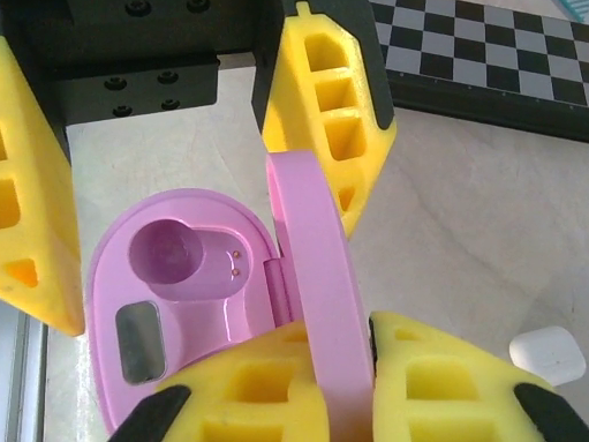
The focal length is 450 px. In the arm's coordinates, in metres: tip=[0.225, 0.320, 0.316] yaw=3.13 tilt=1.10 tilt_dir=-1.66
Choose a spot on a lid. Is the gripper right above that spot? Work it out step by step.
Lid: at (322, 291)
Spot straight below the gripper: (351, 337)
Gap right in the image ≈ -0.009 m
Gap up in the image ≈ -0.002 m
Image right, in the arm's axes = (cos(yaw), sin(yaw)) = (cos(3.13), sin(3.13)) = (-1.000, 0.012)
Image up, in the arm's axes = (-sin(yaw), cos(yaw)) = (-0.012, -1.000)
Move = gap right × image right + gap up × image up = -0.009 × (-1.000, 0.012) + (-0.002) × (-0.012, -1.000) = (0.009, 0.002) m
New position = tip + move = (0.225, 0.320) + (0.009, 0.002) = (0.234, 0.322) m
Distance to move = √(0.009² + 0.002²) = 0.009 m
Lined up (within 0.02 m)? 0.009 < 0.02, so yes
